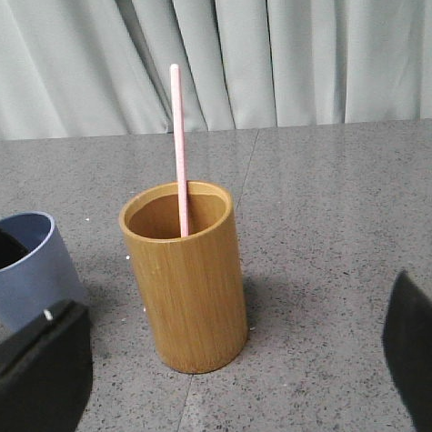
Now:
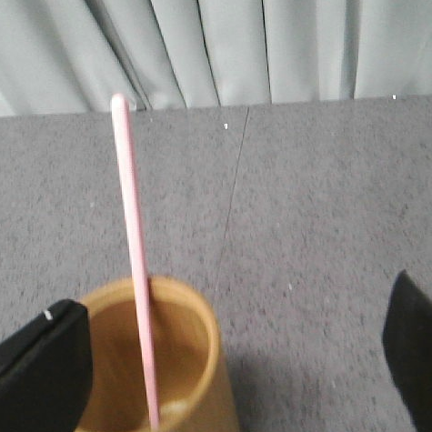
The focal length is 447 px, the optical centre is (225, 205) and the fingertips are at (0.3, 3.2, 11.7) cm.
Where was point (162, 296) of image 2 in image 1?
[195, 190]
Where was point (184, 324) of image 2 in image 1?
[207, 212]
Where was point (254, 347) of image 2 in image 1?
[257, 271]
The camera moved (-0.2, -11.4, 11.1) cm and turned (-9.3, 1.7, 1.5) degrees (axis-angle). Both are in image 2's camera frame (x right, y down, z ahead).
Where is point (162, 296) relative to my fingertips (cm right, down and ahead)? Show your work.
Same point in image 1: (195, 190)
Lens distortion: small
Corrected for the turn = (195, 190) rotated by (9.3, -1.7, -1.5) degrees = (180, 117)
Shift in y = 117 - 296 = -179 px
Pixels from centre = 117 - 205 = -88 px
Depth = (focal length * move down - pixels from centre * move ahead) / shift = (447 * (-11.4) - (-88) * 11.1) / (-179) = (-5095.8 - (-976.8)) / (-179) = -4119 / (-179) = 23.0 cm
Right of the camera = (x - centre x) * depth / focal length = (162 - 225) * 23.0 / 447 = -3.2 cm
Down from the camera = (y - centre y) * depth / focal length = (296 - 205) * 23.0 / 447 = 4.7 cm
From the fingertips = (right, down, depth) - fingertips = (-3.2, 4.7, 23.0) - (0.3, 3.2, 11.7) = (-3.5, 1.5, 11.3) cm
Is that point where the fingertips would close? no
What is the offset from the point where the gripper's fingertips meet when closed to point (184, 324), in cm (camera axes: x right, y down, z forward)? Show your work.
Same point in image 1: (207, 212)
Lens distortion: small
Corrected for the turn = (207, 212) rotated by (9.3, -1.7, -1.5) degrees = (193, 140)
Shift in y = 140 - 324 = -184 px
Pixels from centre = 140 - 205 = -65 px
Depth = (focal length * move down - pixels from centre * move ahead) / shift = (447 * (-11.4) - (-65) * 11.1) / (-184) = (-5095.8 - (-721.5)) / (-184) = -4374.3 / (-184) = 23.8 cm
Right of the camera = (x - centre x) * depth / focal length = (184 - 225) * 23.8 / 447 = -2.2 cm
Down from the camera = (y - centre y) * depth / focal length = (324 - 205) * 23.8 / 447 = 6.3 cm
From the fingertips = (right, down, depth) - fingertips = (-2.2, 6.3, 23.8) - (0.3, 3.2, 11.7) = (-2.5, 3.1, 12.1) cm
Is that point where the fingertips would close? no
